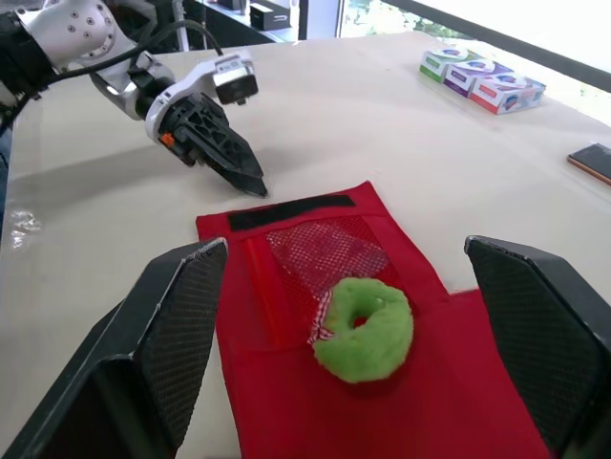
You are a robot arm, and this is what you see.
If the black strip drifted to the right in the image and the fuzzy green pom-pom didn't move, would the two get closer horizontally?
Answer: yes
If something is placed just right of the black strip in the picture, is it on the side of the black strip that faces the fuzzy green pom-pom?
Answer: yes
Considering only the black strip and the fuzzy green pom-pom, is the fuzzy green pom-pom in the foreground or the background?
Answer: the foreground
If the robot must leave behind whichever item appears nearer the top of the photo, which of the fuzzy green pom-pom or the black strip does it take?
Answer: the fuzzy green pom-pom
